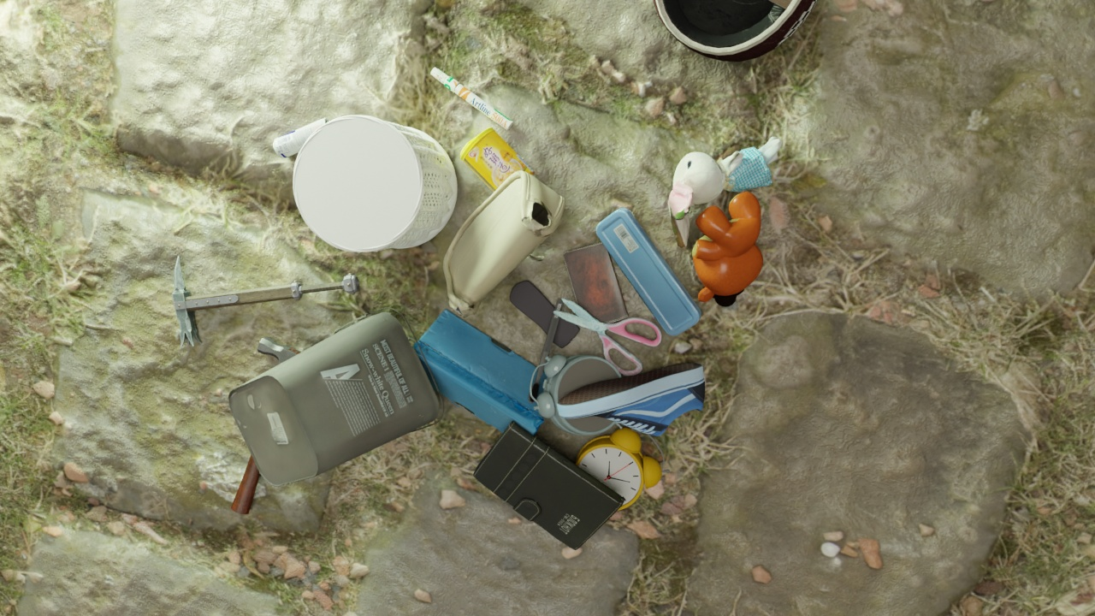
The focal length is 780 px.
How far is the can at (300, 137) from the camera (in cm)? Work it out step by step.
Opposite edges: (272, 144), (327, 121)
Real span across the line of sight ≈ 9.3 cm
Span in the image = √((327 − 272)² + (144 − 121)²) = 60 px
Depth = focal length × real span / span in the image = 780 × 9.3 / 60 = 120.9 cm
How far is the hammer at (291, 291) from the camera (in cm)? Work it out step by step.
Opposite edges: (174, 271), (359, 290)
Real span across the line of sight ≈ 30.1 cm
Span in the image = √((359 − 174)² + (290 − 271)²) = 186 px
Depth = focal length × real span / span in the image = 780 × 30.1 / 186 = 126.2 cm
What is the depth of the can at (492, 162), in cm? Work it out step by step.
Opposite edges: (487, 128), (532, 174)
Real span across the line of sight ≈ 9.7 cm
Span in the image = √((532 − 487)² + (174 − 128)²) = 64 px
Depth = focal length × real span / span in the image = 780 × 9.7 / 64 = 118.2 cm
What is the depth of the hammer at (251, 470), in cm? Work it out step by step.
Opposite edges: (278, 343), (231, 509)
Real span across the line of sight ≈ 28.6 cm
Span in the image = √((278 − 231)² + (509 − 343)²) = 173 px
Depth = focal length × real span / span in the image = 780 × 28.6 / 173 = 128.9 cm
